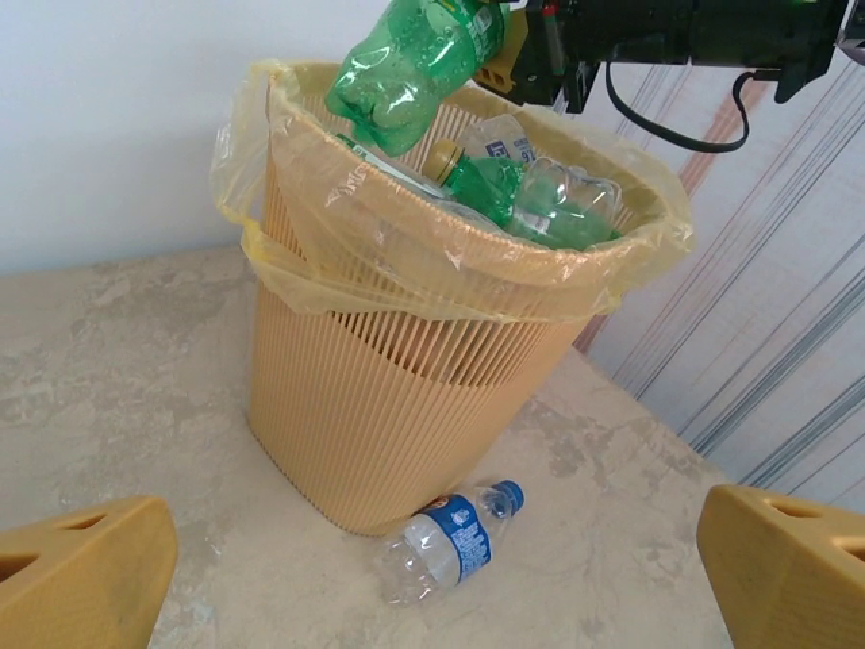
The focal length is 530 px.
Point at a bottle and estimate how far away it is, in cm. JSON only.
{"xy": [446, 541], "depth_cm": 40.3}
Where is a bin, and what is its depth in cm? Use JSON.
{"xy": [412, 325], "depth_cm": 29.3}
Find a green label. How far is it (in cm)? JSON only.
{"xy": [491, 34], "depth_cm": 29.9}
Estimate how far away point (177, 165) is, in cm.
58.5
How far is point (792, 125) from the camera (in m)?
0.584
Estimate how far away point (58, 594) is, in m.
0.068
